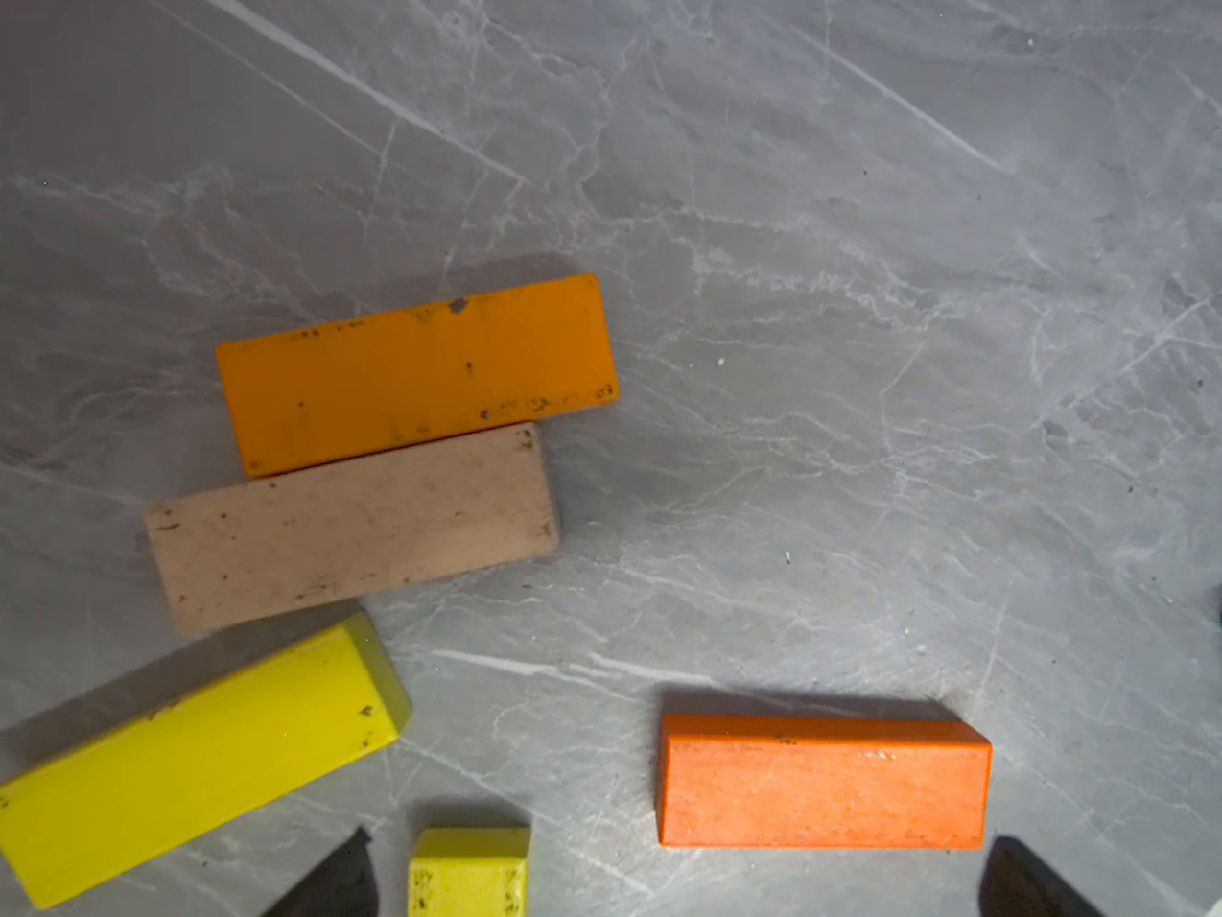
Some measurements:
the yellow block at x=292, y=718 how wide
No need to be exact. approximately 3 centimeters
Tell me the distance from the viewpoint to the tan plank at x=432, y=510. No need to be exact. approximately 15 centimeters
how long the tan plank at x=432, y=510 in real life
No need to be exact. approximately 9 centimeters
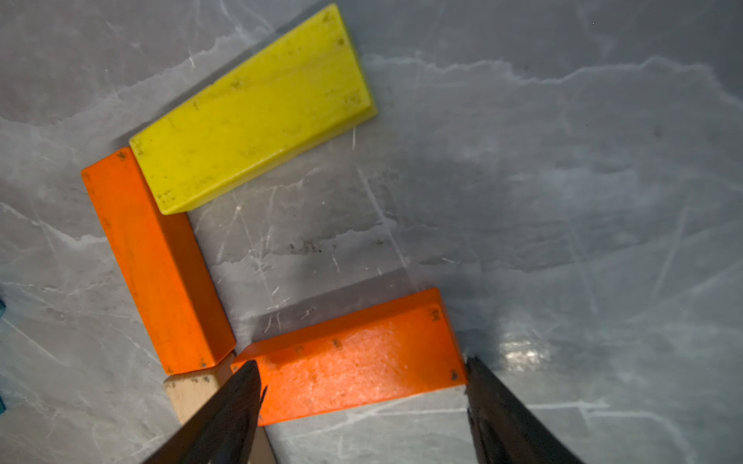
the orange block at x=151, y=239 how wide
No need to be exact. approximately 3 centimeters
Tell me the distance from the viewpoint to the orange block at x=151, y=239. No need to be exact. approximately 11 centimeters
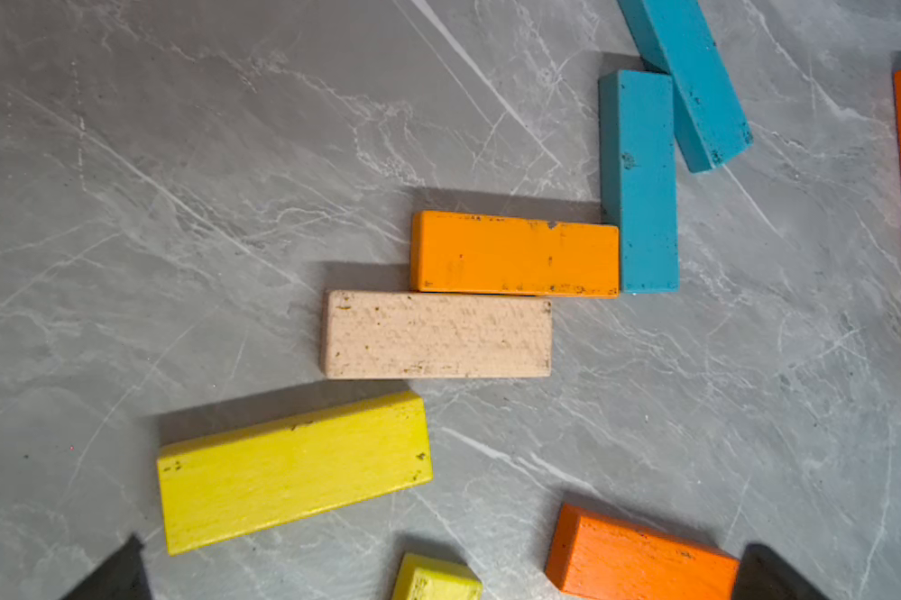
Tell me the distance from the viewpoint to the orange block at x=619, y=564. No need to be exact. approximately 24 centimeters
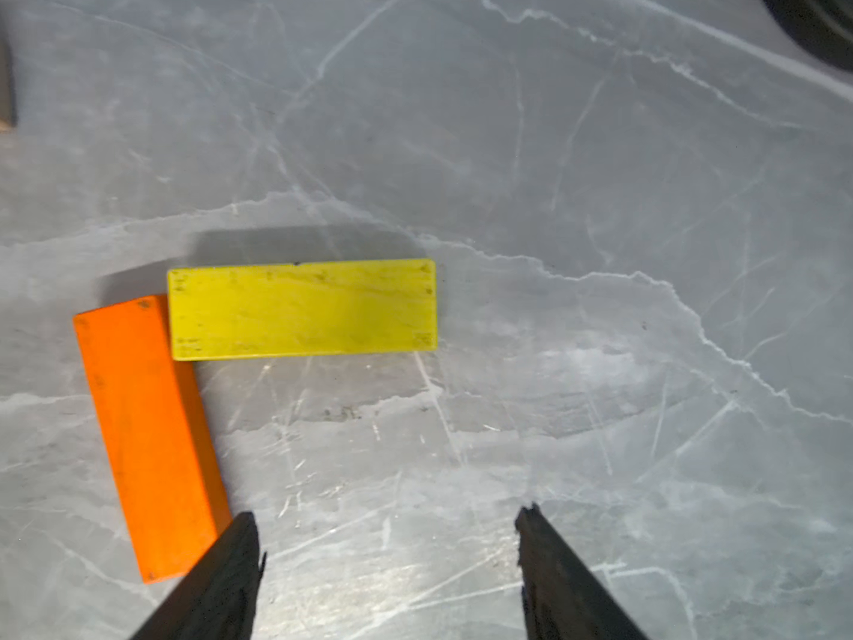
Tell me the distance from the viewpoint to the yellow block at x=364, y=306. No need to be exact. approximately 14 centimeters
